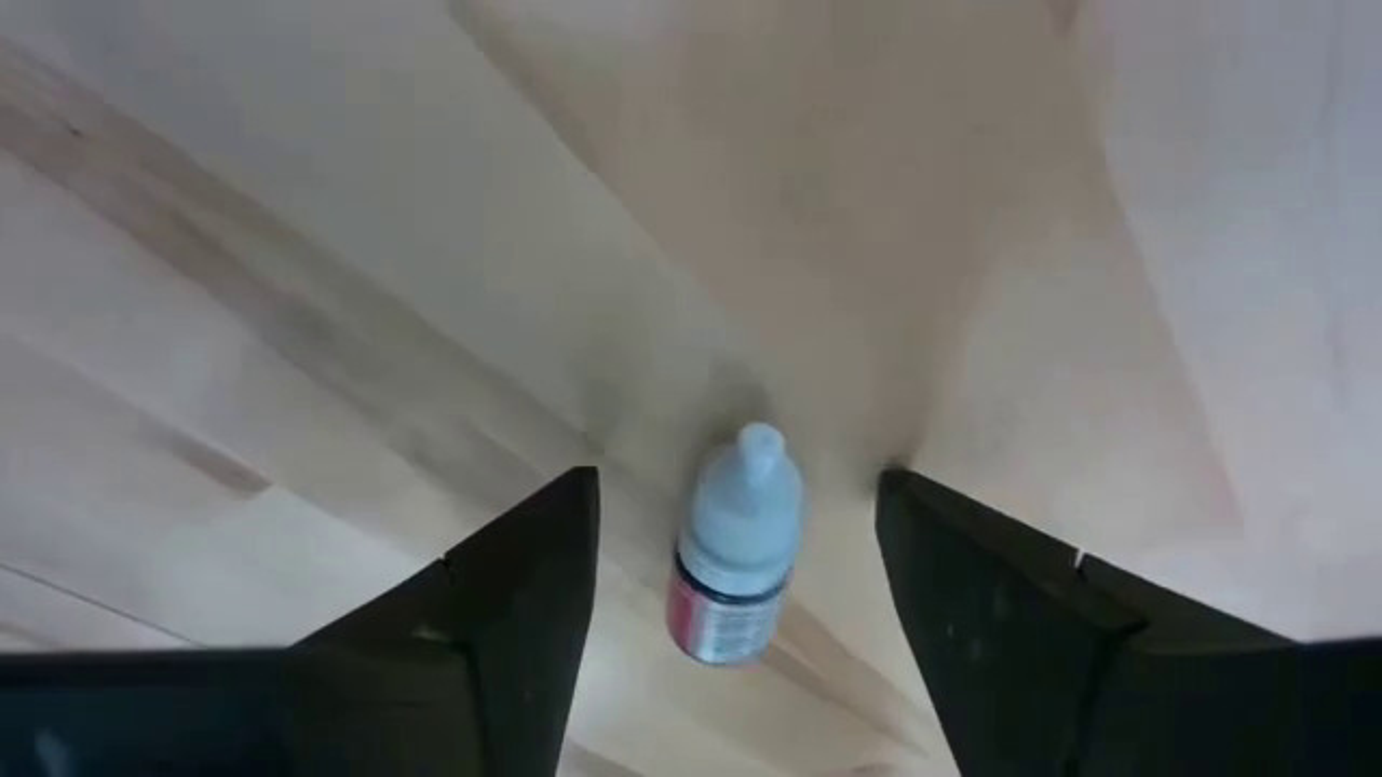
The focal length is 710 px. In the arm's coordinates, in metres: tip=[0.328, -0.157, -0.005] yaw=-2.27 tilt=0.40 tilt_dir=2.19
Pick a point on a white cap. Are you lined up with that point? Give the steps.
White cap: pixel (741, 532)
Where the gripper would land: (755, 503)
Error right in the image ≈ -0.002 m
Error up in the image ≈ 0.001 m
Image right, in the arm's axes = (cos(yaw), sin(yaw)) = (cos(-2.27), sin(-2.27)) = (-0.644, -0.765)
Image up, in the arm's axes = (-sin(yaw), cos(yaw)) = (0.765, -0.644)
Move = error right × image right + error up × image up = -0.002 × (-0.644, -0.765) + 0.001 × (0.765, -0.644) = (0.002, 0.001) m
New position = tip + move = (0.328, -0.157) + (0.002, 0.001) = (0.330, -0.156) m
Length of the move = √(0.002² + 0.001²) = 0.002 m
Lined up (within 0.02 m)? 0.002 < 0.02, so yes
